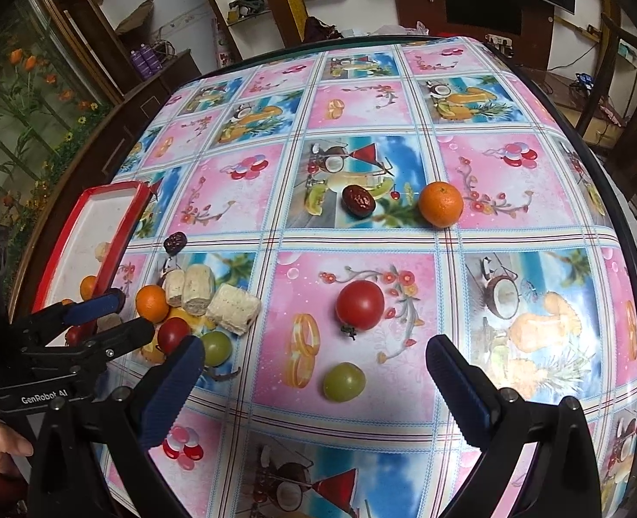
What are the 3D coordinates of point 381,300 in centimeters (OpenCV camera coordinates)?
(3.9, 2.6, 16.0)

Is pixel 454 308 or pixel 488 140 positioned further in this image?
pixel 488 140

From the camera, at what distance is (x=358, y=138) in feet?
0.859

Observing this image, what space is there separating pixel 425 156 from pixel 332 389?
220mm

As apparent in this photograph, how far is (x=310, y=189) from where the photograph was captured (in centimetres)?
24.2

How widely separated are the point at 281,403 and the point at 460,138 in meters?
0.294

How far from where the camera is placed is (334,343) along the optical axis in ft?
0.572

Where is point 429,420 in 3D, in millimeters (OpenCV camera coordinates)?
(70, 101, 135)

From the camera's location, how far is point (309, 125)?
0.293 m

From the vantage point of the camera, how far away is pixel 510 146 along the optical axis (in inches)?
8.05

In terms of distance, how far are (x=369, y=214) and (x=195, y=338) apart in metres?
0.166

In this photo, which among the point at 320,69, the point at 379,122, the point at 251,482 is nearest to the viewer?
the point at 251,482

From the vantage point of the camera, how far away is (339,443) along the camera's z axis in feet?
0.462

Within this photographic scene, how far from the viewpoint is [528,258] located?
0.524 feet

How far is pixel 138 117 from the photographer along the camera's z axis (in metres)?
1.008

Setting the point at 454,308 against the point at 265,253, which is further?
the point at 265,253

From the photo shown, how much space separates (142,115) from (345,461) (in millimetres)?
1578
